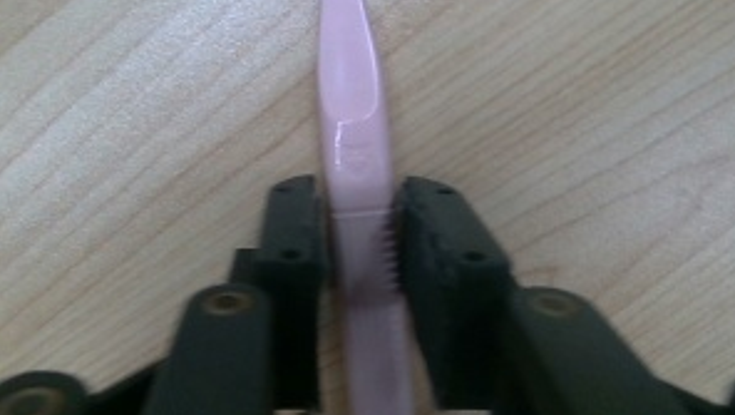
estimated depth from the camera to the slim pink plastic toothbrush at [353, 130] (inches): 3.8
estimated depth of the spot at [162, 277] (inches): 4.2
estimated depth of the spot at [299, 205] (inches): 3.5
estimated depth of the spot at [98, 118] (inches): 4.0
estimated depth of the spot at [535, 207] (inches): 4.5
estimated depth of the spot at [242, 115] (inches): 4.1
